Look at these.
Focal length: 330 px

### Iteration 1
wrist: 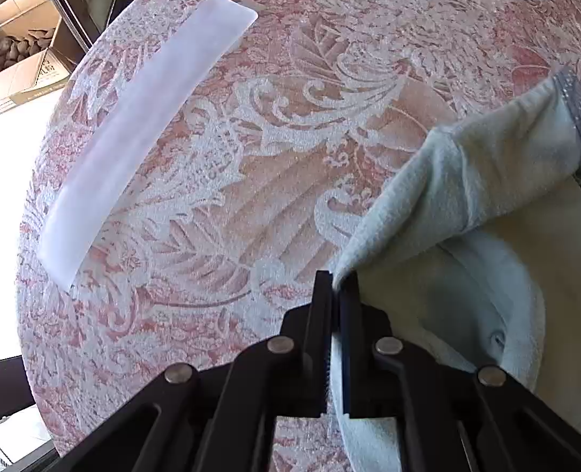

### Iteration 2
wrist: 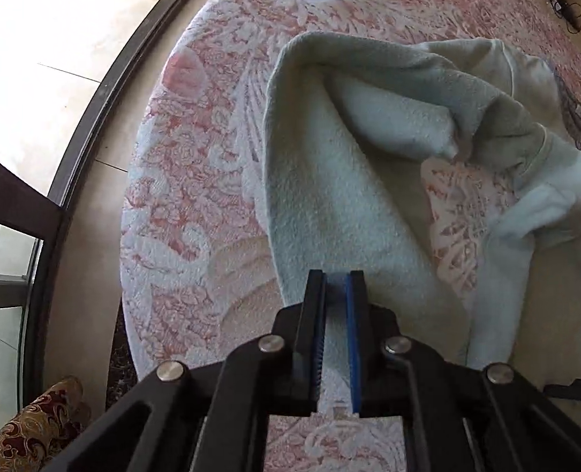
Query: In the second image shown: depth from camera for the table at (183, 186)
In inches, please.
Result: About 5.1 inches.
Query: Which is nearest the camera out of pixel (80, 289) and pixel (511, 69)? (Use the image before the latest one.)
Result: Pixel (80, 289).
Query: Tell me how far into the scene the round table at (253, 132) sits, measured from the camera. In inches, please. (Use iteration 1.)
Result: About 6.3 inches.
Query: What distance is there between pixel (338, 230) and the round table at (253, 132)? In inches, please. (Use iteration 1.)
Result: About 2.5 inches.
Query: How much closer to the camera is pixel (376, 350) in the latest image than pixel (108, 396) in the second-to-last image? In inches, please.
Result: 2.4 inches.
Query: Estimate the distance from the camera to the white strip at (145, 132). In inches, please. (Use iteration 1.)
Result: About 6.2 inches.
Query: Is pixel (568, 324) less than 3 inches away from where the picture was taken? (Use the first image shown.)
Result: No.
